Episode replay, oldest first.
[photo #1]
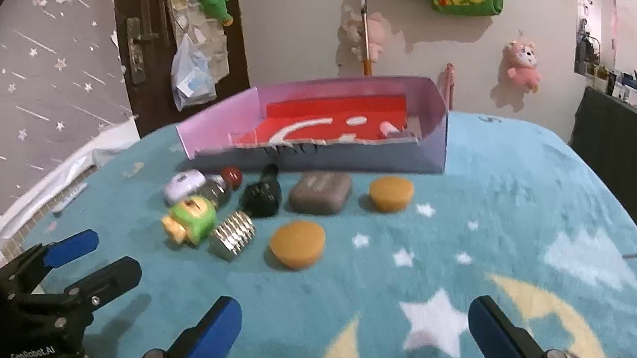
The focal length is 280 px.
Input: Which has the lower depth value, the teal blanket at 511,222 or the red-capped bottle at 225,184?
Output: teal blanket
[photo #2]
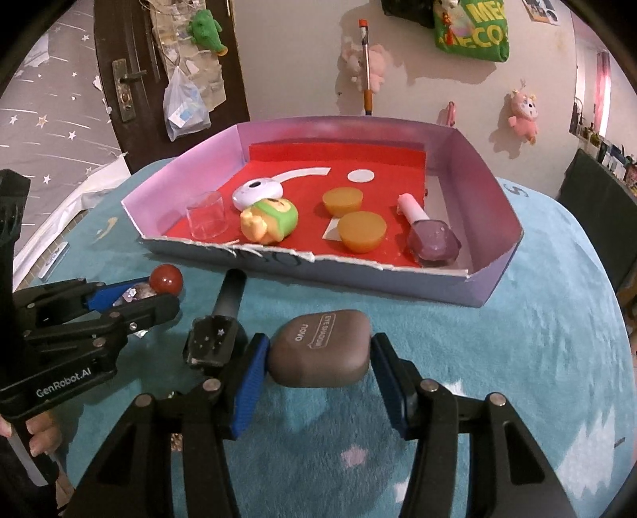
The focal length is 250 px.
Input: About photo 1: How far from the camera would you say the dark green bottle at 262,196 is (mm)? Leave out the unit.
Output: 217
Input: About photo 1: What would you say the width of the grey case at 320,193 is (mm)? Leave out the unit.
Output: 50
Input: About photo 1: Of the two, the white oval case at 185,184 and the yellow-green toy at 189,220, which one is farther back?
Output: white oval case
